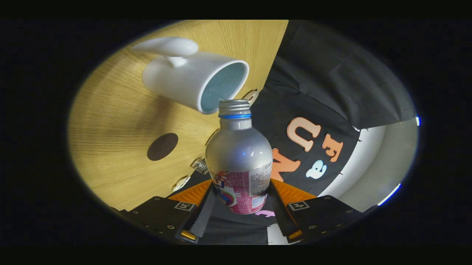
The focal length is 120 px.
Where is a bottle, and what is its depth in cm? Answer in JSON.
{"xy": [239, 162], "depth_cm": 9.5}
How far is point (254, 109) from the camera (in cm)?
89.5
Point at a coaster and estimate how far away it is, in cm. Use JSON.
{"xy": [162, 147], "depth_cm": 27.3}
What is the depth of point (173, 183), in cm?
46.4
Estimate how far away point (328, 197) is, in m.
0.066
